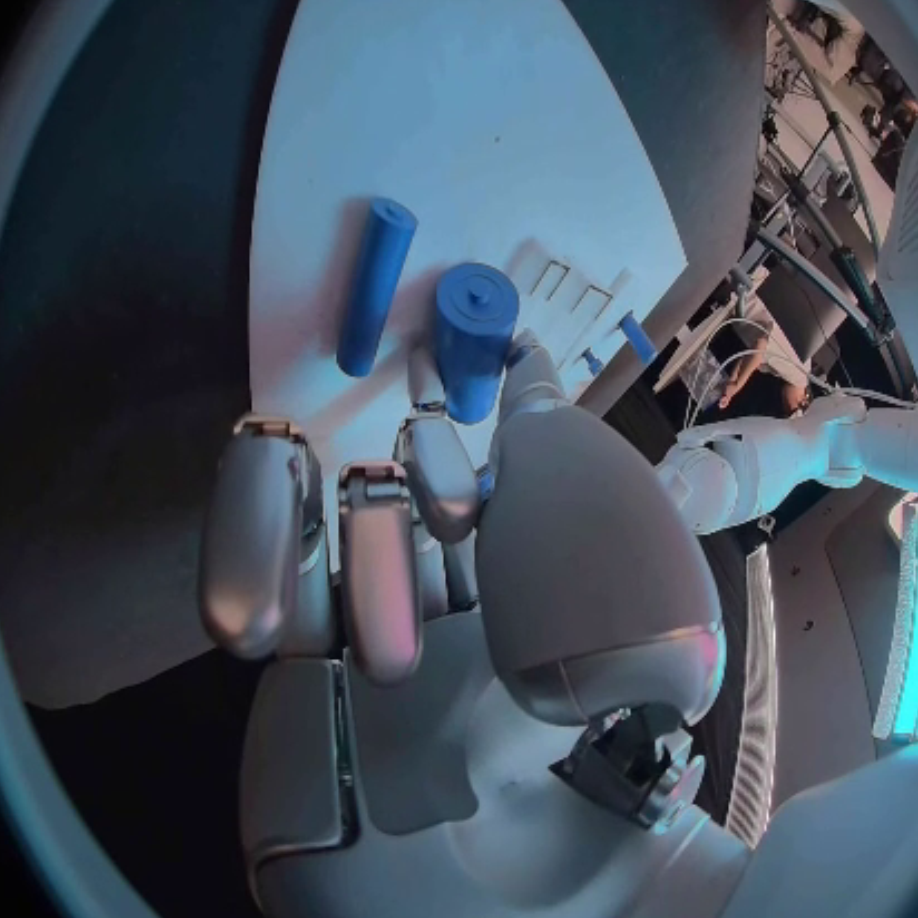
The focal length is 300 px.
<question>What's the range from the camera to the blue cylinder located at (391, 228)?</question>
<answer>Seen from the camera, the blue cylinder located at (391, 228) lies at a depth of 70 millimeters.</answer>
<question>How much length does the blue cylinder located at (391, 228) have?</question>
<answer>In the real world, the longest dimension of the blue cylinder located at (391, 228) is about 49 millimeters.</answer>
